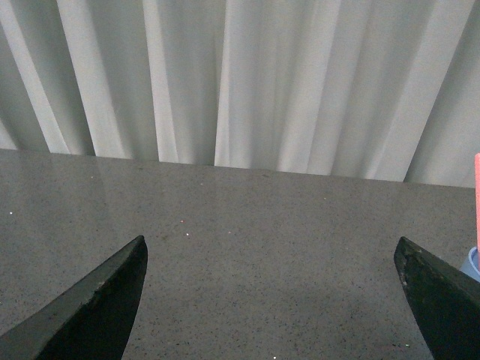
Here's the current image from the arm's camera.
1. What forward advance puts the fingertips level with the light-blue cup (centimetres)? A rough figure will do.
roughly 16 cm
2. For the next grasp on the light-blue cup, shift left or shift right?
right
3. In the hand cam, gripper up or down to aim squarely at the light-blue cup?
down
